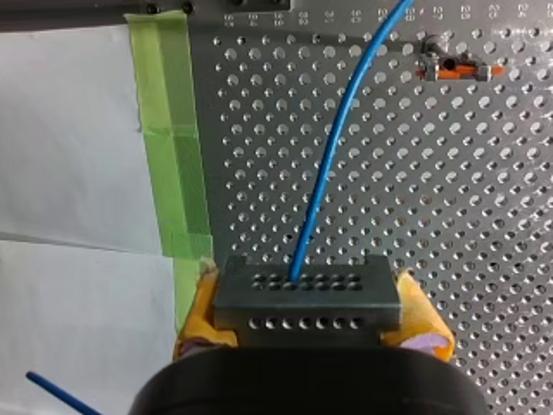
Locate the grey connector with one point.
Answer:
(306,293)

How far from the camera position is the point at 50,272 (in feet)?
1.791

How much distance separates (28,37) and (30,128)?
0.266 feet

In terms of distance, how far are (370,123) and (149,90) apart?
0.189m

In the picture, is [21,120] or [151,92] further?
[21,120]

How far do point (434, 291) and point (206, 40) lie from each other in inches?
11.47

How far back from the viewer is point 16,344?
0.604 metres

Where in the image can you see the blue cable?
(327, 163)

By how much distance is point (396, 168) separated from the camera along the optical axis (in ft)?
1.415

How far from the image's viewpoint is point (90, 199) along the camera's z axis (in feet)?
1.649

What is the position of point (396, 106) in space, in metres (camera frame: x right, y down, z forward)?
(0.096, -0.081, 0.414)

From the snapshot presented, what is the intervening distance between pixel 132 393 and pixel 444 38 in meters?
0.481

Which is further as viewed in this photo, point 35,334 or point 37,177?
point 35,334

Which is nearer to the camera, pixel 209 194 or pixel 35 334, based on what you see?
pixel 209 194

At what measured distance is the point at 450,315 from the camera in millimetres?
472

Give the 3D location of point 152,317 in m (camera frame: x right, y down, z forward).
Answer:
(-0.127, 0.113, 0.537)

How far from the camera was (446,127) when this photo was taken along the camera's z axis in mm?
412

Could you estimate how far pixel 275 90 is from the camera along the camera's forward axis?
0.429 metres

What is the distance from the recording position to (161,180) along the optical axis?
1.568 ft
